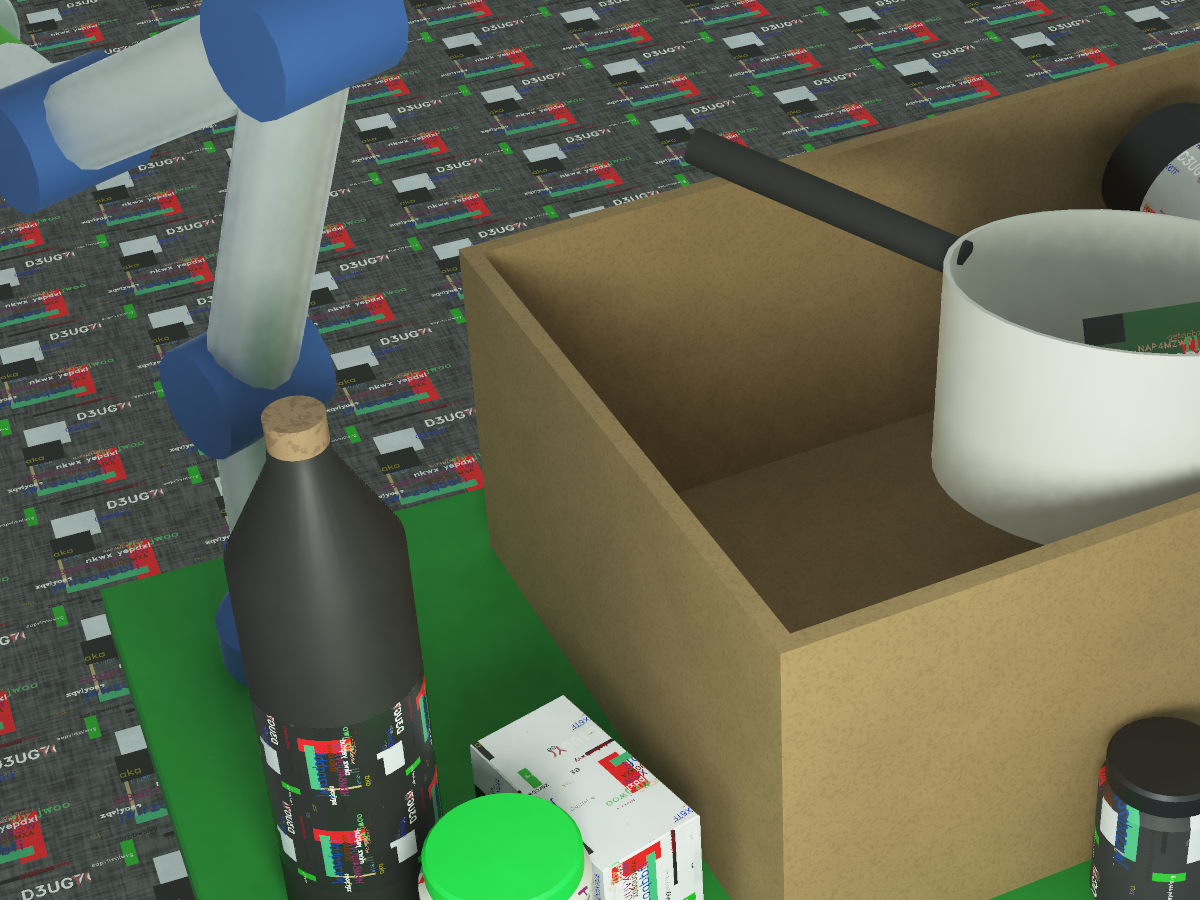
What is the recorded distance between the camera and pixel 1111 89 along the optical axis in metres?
1.52

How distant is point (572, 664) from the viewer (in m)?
1.42

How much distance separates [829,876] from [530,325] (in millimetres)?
344

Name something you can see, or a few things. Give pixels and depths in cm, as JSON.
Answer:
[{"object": "box", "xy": [600, 799], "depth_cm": 122.7}]

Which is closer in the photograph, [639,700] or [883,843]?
[883,843]

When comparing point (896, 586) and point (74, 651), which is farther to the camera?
point (74, 651)

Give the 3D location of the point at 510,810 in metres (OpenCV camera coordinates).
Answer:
(-0.044, 0.177, 1.177)

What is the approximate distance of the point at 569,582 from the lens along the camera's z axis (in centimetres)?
137.8

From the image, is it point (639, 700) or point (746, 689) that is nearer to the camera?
point (746, 689)

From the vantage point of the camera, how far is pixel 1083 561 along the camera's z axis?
3.759ft

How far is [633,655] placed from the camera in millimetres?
1303

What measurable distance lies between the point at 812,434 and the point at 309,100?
1.831 feet

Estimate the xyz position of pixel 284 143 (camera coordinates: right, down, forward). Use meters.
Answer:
(-0.151, -0.146, 1.147)

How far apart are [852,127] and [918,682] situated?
2.77 metres

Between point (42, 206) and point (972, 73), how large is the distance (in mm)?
2879

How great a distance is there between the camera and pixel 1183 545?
1.17 metres

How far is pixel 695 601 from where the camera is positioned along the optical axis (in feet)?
3.87

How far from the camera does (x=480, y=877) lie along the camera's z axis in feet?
3.75
